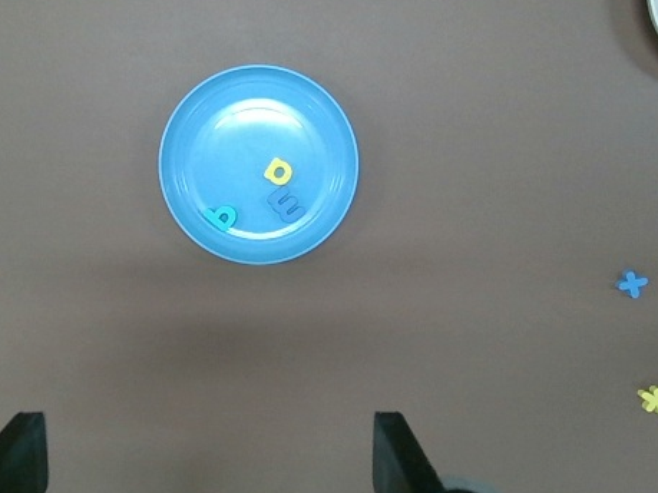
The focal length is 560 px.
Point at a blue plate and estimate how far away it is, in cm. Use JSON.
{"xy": [214, 138], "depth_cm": 56.4}
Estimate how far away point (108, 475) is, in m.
0.621
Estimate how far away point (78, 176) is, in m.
0.578
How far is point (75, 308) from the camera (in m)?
0.596
